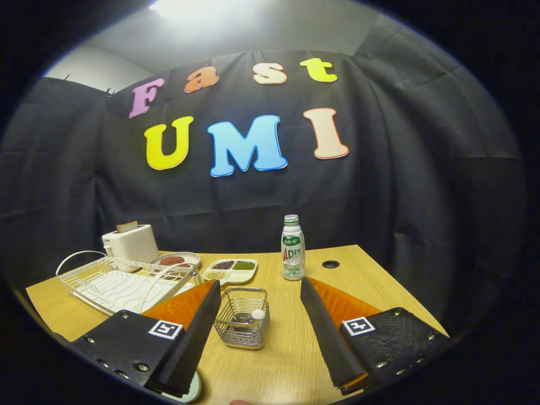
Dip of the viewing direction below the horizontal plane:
7°
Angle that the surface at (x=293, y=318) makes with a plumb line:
90°
